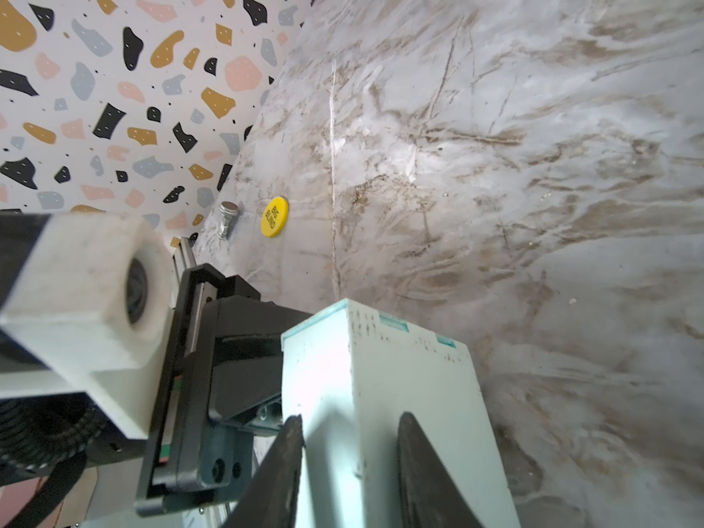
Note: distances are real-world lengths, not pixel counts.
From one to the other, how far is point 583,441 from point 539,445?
0.061ft

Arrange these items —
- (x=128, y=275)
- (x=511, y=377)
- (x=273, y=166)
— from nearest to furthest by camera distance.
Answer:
(x=128, y=275), (x=511, y=377), (x=273, y=166)

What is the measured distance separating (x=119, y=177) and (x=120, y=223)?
1.843ft

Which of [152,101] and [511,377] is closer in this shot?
[511,377]

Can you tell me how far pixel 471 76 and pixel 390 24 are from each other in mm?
144

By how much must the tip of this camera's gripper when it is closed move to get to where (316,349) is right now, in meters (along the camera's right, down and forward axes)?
(-0.011, -0.020, 0.013)

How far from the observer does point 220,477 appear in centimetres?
11.8

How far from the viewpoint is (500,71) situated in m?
0.216

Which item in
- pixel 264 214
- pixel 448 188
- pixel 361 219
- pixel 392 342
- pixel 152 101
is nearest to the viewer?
pixel 392 342

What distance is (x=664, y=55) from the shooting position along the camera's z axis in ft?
0.510

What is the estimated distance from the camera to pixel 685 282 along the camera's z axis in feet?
0.429

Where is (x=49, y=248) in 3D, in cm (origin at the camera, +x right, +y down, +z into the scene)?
(-7.2, -0.3, 7.0)

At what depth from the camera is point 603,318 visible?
146 mm

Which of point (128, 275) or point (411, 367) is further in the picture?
point (411, 367)

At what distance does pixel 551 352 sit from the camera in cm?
15.5

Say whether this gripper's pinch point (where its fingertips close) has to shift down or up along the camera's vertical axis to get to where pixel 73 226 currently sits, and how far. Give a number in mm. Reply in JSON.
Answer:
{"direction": "up", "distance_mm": 58}

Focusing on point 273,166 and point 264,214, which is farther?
point 273,166

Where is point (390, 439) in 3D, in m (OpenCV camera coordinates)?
(0.012, 0.050, 0.091)

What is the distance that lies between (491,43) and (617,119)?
11.3cm

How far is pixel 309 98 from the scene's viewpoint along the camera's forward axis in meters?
0.395

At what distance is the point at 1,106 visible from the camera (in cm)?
39.6

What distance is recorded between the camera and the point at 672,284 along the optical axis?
133 millimetres

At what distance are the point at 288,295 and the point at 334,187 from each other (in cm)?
11.7

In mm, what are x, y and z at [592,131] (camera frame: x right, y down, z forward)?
(135, -70, 168)

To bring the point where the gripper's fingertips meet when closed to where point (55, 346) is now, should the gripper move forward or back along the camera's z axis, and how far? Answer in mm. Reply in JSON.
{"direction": "back", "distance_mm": 26}

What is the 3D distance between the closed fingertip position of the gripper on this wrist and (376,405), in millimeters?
13
